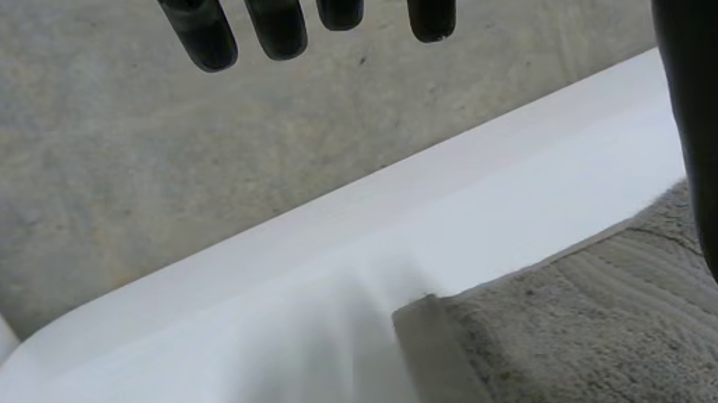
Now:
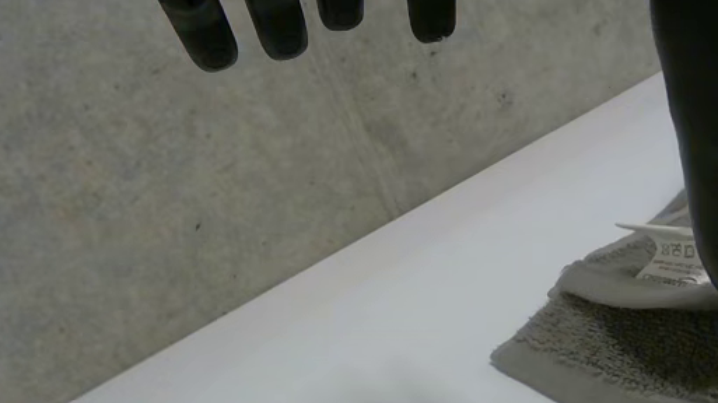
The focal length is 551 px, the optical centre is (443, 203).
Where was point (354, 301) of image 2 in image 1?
[563, 151]
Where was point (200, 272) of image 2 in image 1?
[361, 115]
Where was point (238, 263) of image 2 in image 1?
[402, 111]
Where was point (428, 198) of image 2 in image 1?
[612, 62]
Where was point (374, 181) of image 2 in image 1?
[556, 34]
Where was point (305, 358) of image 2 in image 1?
[522, 203]
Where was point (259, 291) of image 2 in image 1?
[421, 147]
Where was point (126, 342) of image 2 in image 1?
[280, 184]
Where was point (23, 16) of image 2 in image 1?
out of view
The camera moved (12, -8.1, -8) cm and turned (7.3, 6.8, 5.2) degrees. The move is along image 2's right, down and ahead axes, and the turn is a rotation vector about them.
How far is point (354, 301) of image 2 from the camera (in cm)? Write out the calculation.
Match in image 1: (563, 151)
Lens distortion: small
Corrected for the turn = (563, 151) rotated by (-7.3, -6.8, -5.2) degrees = (494, 214)
Disparity in x = 494 - 354 = 140 px
Pixels from centre = 494 - 443 = 51 px
Depth = (focal length * move right - pixels from centre * move ahead) / disparity = (551 * 12 - 51 * (-8)) / 140 = (6612 - (-408)) / 140 = 7020 / 140 = 50.1 cm
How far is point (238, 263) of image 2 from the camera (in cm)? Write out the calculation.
Match in image 1: (402, 111)
Lens distortion: small
Corrected for the turn = (402, 111) rotated by (-7.3, -6.8, -5.2) degrees = (331, 188)
Disparity in x = 331 - 238 = 93 px
Pixels from centre = 331 - 443 = -112 px
Depth = (focal length * move right - pixels from centre * move ahead) / disparity = (551 * 12 - (-112) * (-8)) / 93 = (6612 - 896) / 93 = 5716 / 93 = 61.5 cm
